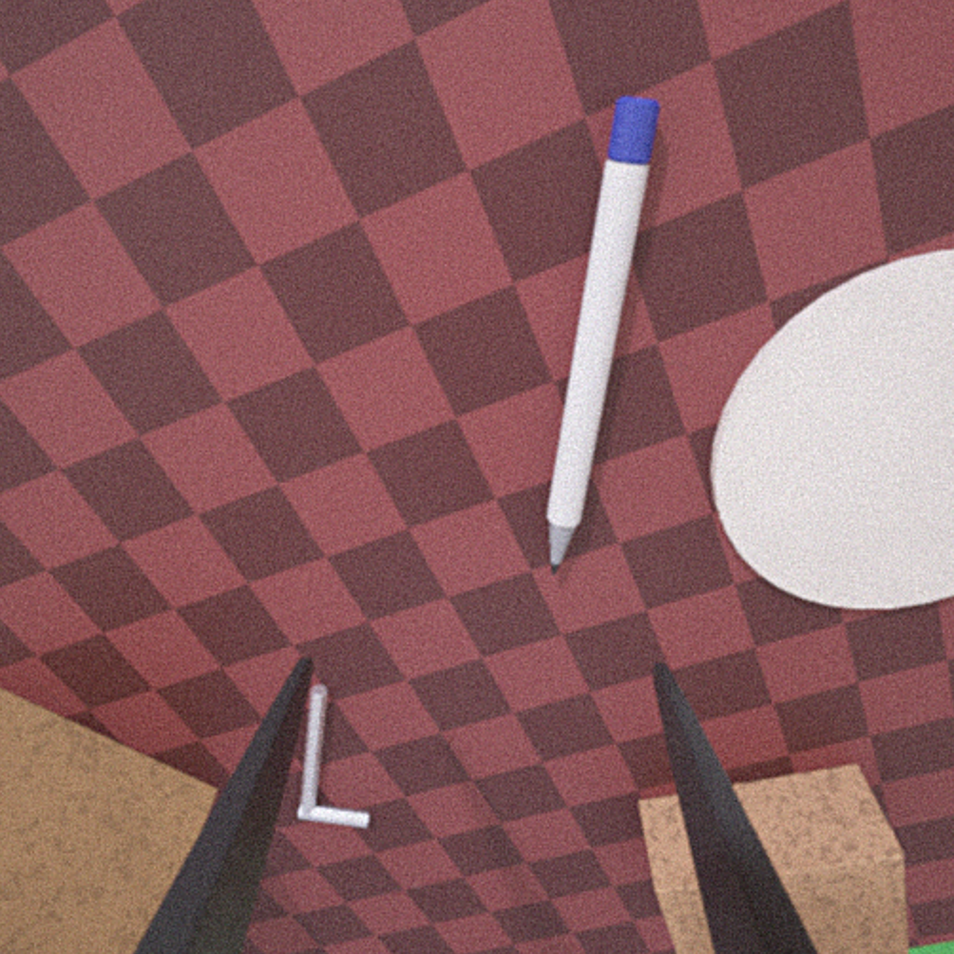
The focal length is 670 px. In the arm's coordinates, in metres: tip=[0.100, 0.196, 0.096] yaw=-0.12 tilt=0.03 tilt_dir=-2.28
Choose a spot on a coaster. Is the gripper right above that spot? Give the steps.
Coaster: at (882, 438)
Going straight down, the gripper lands at: (487, 549)
Offset right in the image ≈ 0.099 m
Offset up in the image ≈ 0.041 m
Image right, in the arm's axes = (cos(yaw), sin(yaw)) = (cos(-0.12), sin(-0.12)) = (0.993, -0.120)
Image up, in the arm's axes = (-sin(yaw), cos(yaw)) = (0.120, 0.993)
Move = offset right × image right + offset up × image up = 0.099 × (0.993, -0.120) + 0.041 × (0.120, 0.993) = (0.103, 0.029) m
Target = tip + move = (0.100, 0.196) + (0.103, 0.029) = (0.203, 0.225) m
Length of the move = √(0.103² + 0.029²) = 0.107 m
Lined up (within 0.02 m)? 0.107 ≥ 0.02, so no
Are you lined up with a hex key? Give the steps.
Hex key: at (312, 770)
Going straight down, the gripper lands at: (487, 549)
Offset right in the image ≈ -0.058 m
Offset up in the image ≈ -0.094 m
Image right, in the arm's axes = (cos(yaw), sin(yaw)) = (cos(-0.12), sin(-0.12)) = (0.993, -0.120)
Image up, in the arm's axes = (-sin(yaw), cos(yaw)) = (0.120, 0.993)
Move = offset right × image right + offset up × image up = -0.058 × (0.993, -0.120) + (-0.094) × (0.120, 0.993) = (-0.069, -0.086) m
Target = tip + move = (0.100, 0.196) + (-0.069, -0.086) = (0.031, 0.110) m
Length of the move = √((-0.069)² + (-0.086)²) = 0.110 m
Lined up (within 0.02 m)? 0.110 ≥ 0.02, so no
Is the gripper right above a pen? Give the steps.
Pen: at (601, 310)
Going straight down, the gripper lands at: (487, 549)
Offset right in the image ≈ 0.024 m
Offset up in the image ≈ 0.073 m
Image right, in the arm's axes = (cos(yaw), sin(yaw)) = (cos(-0.12), sin(-0.12)) = (0.993, -0.120)
Image up, in the arm's axes = (-sin(yaw), cos(yaw)) = (0.120, 0.993)
Move = offset right × image right + offset up × image up = 0.024 × (0.993, -0.120) + 0.073 × (0.120, 0.993) = (0.033, 0.070) m
Target = tip + move = (0.100, 0.196) + (0.033, 0.070) = (0.133, 0.266) m
Length of the move = √(0.033² + 0.070²) = 0.077 m
Lined up (within 0.02 m)? 0.077 ≥ 0.02, so no
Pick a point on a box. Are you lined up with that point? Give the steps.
Box: at (812, 859)
Going straight down, the gripper lands at: (487, 549)
Offset right in the image ≈ 0.104 m
Offset up in the image ≈ -0.094 m
Image right, in the arm's axes = (cos(yaw), sin(yaw)) = (cos(-0.12), sin(-0.12)) = (0.993, -0.120)
Image up, in the arm's axes = (-sin(yaw), cos(yaw)) = (0.120, 0.993)
Move = offset right × image right + offset up × image up = 0.104 × (0.993, -0.120) + (-0.094) × (0.120, 0.993) = (0.092, -0.106) m
Target = tip + move = (0.100, 0.196) + (0.092, -0.106) = (0.192, 0.090) m
Length of the move = √(0.092² + (-0.106)²) = 0.140 m
Lined up (within 0.02 m)? 0.140 ≥ 0.02, so no
